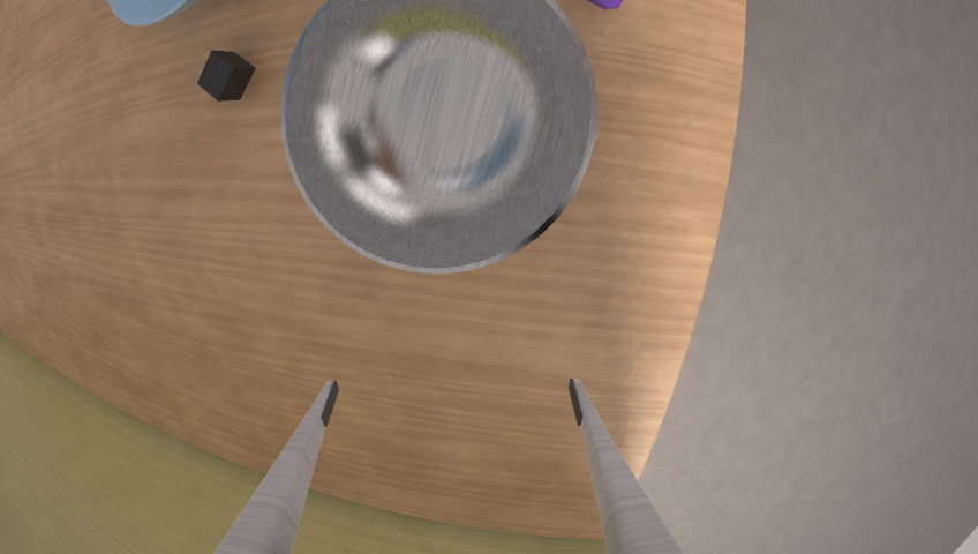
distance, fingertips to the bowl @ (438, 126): 5.8 in
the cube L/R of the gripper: Left
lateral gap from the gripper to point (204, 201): 7.8 in to the left
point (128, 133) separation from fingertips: 14.0 in
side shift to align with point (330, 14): 2.4 in to the left
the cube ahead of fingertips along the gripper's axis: 5.4 in
